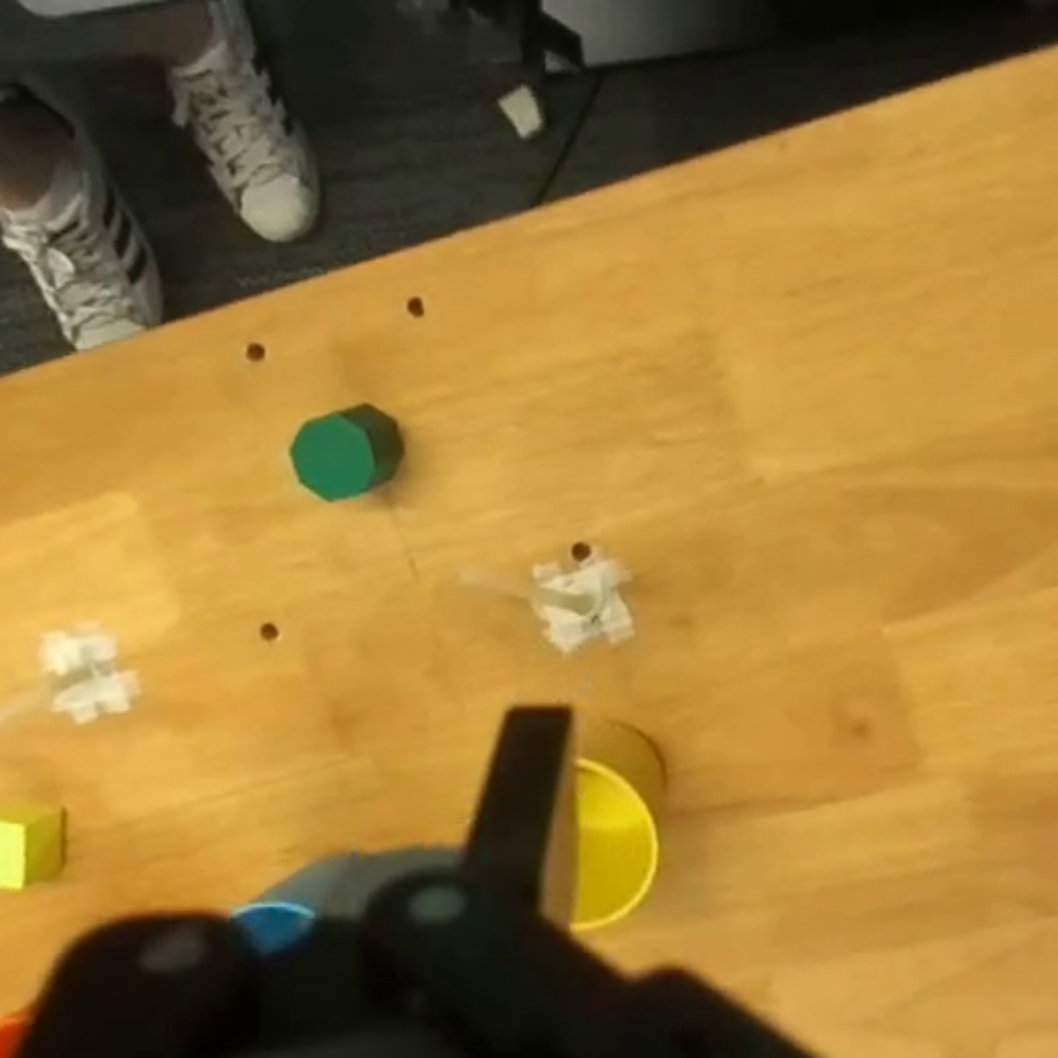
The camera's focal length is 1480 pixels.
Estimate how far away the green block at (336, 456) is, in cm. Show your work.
Real span: about 4.7 cm
Endpoints: (294, 467), (400, 441)
Apparent span = sqrt((400 - 294)^2 + (467 - 441)^2) = 109 px
Distance = focal length * real span / apparent span = 1480 * 4.7 / 109 = 63.8 cm
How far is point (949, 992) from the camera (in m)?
0.698
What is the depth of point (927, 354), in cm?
63.2
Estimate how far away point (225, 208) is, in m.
1.404
